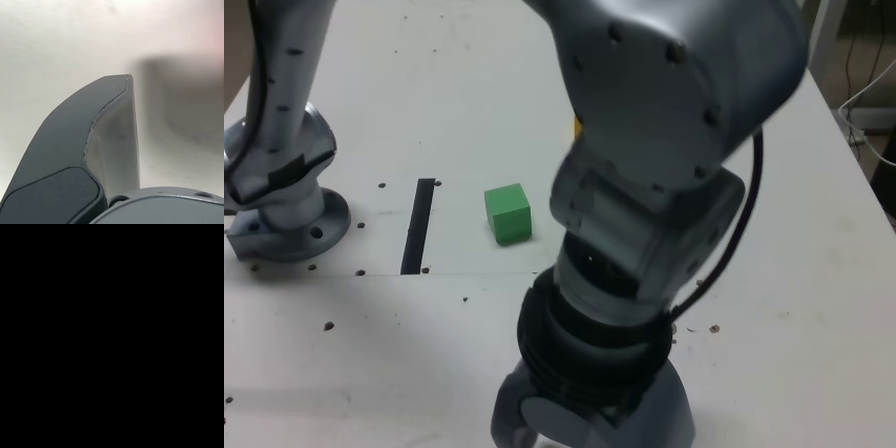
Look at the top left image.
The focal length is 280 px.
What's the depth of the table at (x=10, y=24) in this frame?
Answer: 18.2 cm.
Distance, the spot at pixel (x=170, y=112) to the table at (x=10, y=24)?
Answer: 12.1 cm.
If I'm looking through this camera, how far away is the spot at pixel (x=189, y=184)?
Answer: 23.9 cm.
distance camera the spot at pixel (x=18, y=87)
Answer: 21.6 cm.
